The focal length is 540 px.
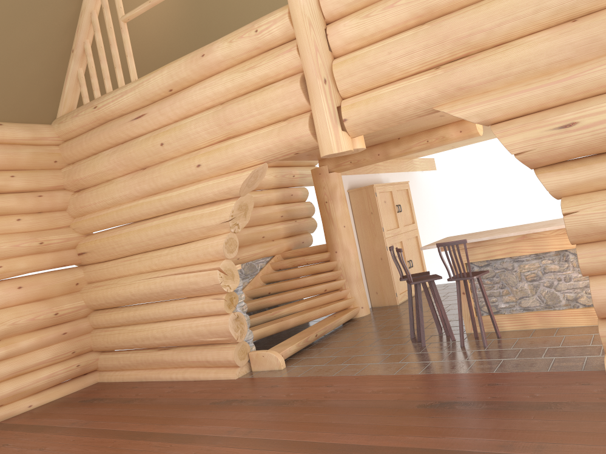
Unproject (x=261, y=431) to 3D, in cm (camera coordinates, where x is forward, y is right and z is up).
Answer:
(515, -40, -196)

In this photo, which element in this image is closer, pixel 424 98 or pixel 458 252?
pixel 424 98

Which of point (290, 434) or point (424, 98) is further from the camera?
point (424, 98)

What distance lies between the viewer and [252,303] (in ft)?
30.4

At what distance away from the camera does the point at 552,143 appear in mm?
4879

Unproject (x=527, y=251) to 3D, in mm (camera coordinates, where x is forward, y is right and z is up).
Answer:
(6730, 2813, -312)

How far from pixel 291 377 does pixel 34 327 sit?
4238 millimetres

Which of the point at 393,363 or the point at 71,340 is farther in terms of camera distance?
the point at 71,340

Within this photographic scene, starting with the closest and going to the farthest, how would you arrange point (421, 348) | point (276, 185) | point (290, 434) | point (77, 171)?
point (290, 434)
point (421, 348)
point (77, 171)
point (276, 185)

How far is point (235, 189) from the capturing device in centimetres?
706

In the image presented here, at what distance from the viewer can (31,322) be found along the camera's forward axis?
8181mm

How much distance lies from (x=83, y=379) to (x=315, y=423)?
5.34m

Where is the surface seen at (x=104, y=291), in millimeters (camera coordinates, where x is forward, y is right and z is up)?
(8623, -3186, -1030)

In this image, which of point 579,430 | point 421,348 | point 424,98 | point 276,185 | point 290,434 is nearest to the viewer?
point 579,430

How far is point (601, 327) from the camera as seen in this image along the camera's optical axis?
4891 mm

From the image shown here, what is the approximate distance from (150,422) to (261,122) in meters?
3.81

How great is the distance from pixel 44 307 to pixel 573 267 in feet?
24.9

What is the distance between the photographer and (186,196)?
24.7ft

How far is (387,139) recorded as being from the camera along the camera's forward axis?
916cm

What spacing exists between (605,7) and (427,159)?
405 inches

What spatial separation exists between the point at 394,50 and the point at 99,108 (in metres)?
4.92

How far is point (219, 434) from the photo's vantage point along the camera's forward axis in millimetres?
5299

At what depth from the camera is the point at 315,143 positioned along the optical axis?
21.0 feet
